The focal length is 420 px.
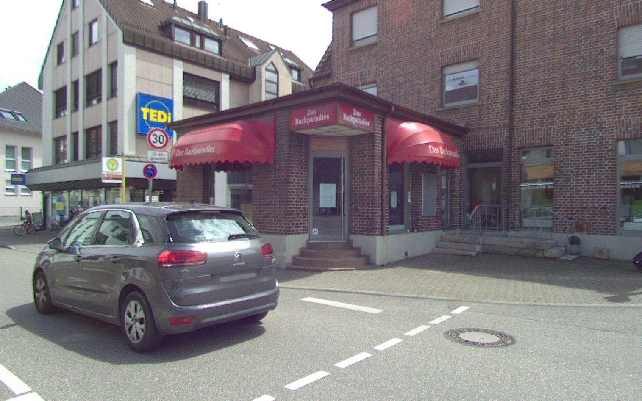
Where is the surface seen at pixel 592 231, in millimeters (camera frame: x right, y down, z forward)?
(7403, 818, 11843)

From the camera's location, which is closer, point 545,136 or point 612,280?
point 612,280

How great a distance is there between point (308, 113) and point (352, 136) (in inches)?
59.6

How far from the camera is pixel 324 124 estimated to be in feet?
30.8

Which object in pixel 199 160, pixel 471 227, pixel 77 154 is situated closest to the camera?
pixel 199 160

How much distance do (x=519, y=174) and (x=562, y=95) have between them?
2441 millimetres

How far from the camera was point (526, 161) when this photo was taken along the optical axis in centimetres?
1310

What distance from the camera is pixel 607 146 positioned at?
1163cm

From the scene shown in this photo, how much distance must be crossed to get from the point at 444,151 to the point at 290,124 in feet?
13.4

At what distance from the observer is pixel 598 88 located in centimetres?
1184

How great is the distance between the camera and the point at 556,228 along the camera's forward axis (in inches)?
489

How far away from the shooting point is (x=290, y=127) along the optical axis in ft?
33.1

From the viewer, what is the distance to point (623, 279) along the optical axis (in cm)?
853

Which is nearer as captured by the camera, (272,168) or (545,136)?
(272,168)

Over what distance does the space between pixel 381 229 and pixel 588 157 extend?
247 inches

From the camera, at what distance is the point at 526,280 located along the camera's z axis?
8413mm

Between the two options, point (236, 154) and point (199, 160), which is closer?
point (236, 154)

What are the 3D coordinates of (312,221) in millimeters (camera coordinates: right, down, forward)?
(-240, 536, 10943)

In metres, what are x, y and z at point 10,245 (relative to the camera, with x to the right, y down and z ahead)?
(-14.59, 2.08, 19.33)

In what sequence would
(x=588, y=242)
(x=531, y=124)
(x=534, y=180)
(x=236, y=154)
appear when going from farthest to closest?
(x=534, y=180) → (x=531, y=124) → (x=588, y=242) → (x=236, y=154)

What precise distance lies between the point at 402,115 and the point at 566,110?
16.4 ft

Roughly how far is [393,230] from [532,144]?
17.0 feet

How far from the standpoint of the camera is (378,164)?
1039 centimetres
